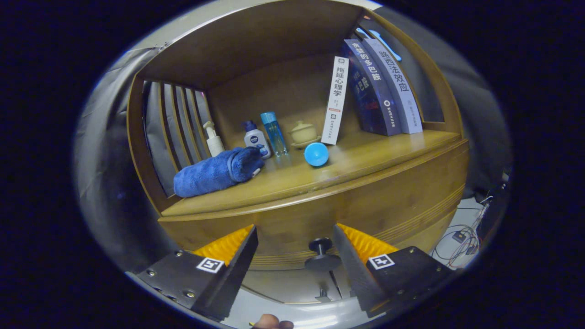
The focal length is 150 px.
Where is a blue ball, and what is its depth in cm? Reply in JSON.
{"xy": [316, 154], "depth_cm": 18.8}
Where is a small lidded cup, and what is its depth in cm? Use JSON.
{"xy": [303, 133], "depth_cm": 36.1}
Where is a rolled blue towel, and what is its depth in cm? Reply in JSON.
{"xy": [215, 171], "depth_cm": 20.7}
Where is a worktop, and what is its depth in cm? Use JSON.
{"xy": [365, 153], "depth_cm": 18.4}
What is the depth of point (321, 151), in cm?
18.8
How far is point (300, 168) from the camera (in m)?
0.210
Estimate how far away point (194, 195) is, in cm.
22.7
